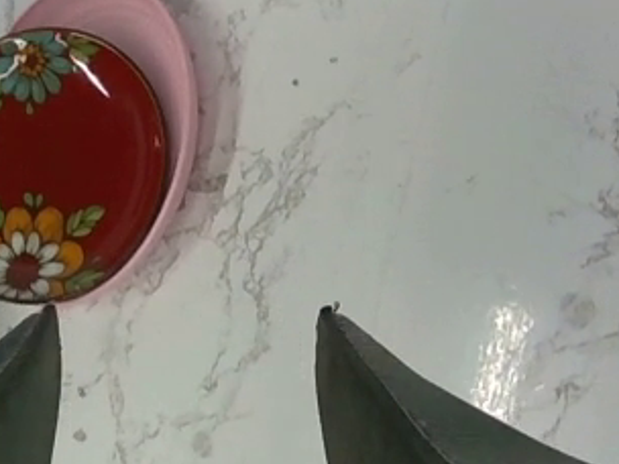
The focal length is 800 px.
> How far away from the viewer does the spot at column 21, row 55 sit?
About 44.5 centimetres from the camera.
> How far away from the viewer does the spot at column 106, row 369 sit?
About 44.7 centimetres from the camera.
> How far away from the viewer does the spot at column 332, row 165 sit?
About 38.2 centimetres from the camera.
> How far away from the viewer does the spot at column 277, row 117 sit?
About 40.3 centimetres from the camera.
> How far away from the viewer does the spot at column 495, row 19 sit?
About 34.7 centimetres from the camera.
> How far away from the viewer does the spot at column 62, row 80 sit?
About 44.3 centimetres from the camera.
